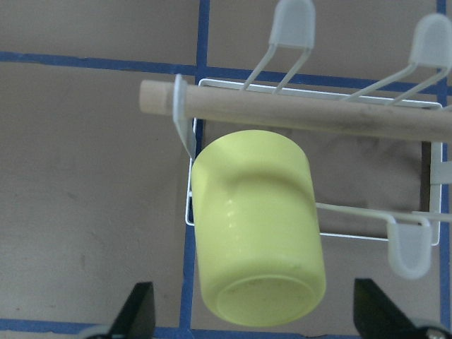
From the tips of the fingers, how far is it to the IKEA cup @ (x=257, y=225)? 0.034 m away.
